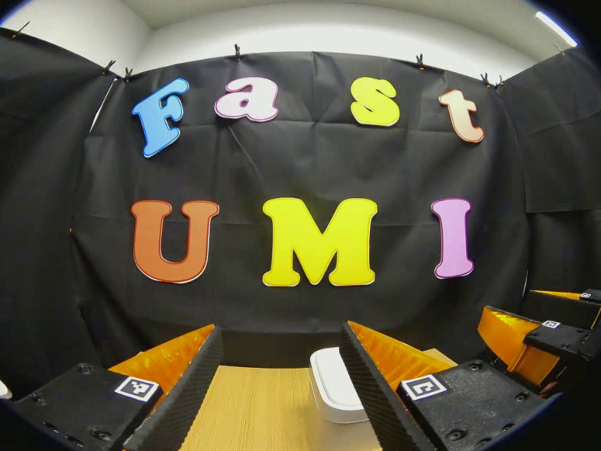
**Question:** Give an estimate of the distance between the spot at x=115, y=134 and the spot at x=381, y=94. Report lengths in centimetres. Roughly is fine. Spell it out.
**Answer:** one hundred five centimetres

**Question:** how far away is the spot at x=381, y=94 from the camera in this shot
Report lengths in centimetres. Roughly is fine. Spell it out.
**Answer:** eighty centimetres

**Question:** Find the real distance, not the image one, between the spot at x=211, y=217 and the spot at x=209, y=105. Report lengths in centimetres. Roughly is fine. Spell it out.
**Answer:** forty-nine centimetres

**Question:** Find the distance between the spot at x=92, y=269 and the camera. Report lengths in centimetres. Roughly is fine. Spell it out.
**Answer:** sixty centimetres

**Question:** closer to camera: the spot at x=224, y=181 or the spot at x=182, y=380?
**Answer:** the spot at x=182, y=380

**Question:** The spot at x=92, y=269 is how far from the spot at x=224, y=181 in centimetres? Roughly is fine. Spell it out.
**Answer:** fifty-nine centimetres

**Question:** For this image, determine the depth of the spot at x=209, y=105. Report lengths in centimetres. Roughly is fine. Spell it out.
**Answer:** seventy-seven centimetres

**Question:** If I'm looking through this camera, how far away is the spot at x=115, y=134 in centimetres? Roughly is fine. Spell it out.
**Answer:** sixty-nine centimetres

